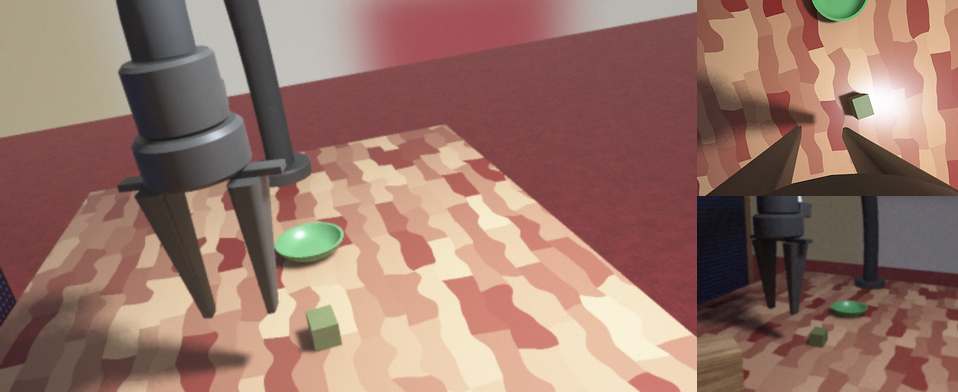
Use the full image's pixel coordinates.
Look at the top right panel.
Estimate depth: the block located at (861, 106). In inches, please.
About 7.3 in.
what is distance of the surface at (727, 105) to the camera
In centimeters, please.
About 18.4 cm.
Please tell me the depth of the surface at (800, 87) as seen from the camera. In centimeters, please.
About 19.6 cm.
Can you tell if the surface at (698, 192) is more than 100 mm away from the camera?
Yep.
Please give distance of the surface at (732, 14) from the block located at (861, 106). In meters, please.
About 0.220 m.
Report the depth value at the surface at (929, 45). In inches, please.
About 8.4 in.
